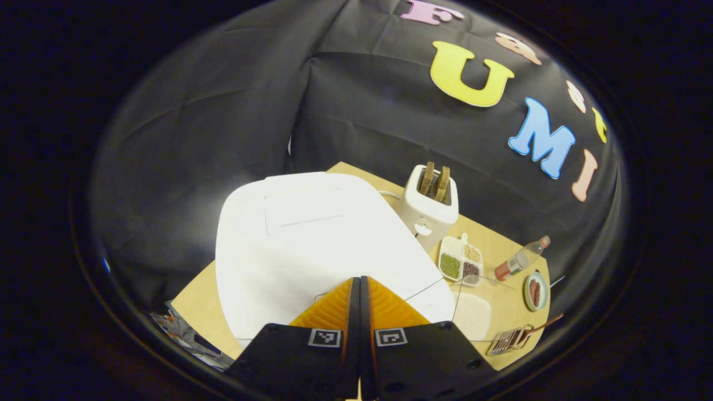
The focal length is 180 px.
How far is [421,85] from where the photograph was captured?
512 mm

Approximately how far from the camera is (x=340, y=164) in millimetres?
815

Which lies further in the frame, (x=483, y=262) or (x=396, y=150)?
(x=396, y=150)

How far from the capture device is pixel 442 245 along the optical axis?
0.494 m

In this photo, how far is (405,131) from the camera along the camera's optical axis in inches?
26.31

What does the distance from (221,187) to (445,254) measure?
0.915 metres

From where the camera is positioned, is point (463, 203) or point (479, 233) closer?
point (479, 233)

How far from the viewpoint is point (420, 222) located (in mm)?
377

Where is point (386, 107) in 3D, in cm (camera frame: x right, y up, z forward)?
(12.0, 45.9, 62.5)

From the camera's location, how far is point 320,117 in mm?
751

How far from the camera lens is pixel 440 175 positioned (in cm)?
42.6

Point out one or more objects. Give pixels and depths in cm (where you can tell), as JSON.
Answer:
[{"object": "toaster", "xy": [430, 206], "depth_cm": 37.0}, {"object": "rice container", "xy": [473, 314]}, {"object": "white rice cooker", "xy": [312, 244]}]

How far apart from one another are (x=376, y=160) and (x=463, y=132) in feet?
1.394

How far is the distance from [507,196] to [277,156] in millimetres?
1168

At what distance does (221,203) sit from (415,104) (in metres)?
0.976

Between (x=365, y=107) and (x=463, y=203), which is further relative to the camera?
(x=463, y=203)

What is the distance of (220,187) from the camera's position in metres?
0.609

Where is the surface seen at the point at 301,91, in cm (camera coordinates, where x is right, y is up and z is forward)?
(-26.2, 61.1, 64.6)
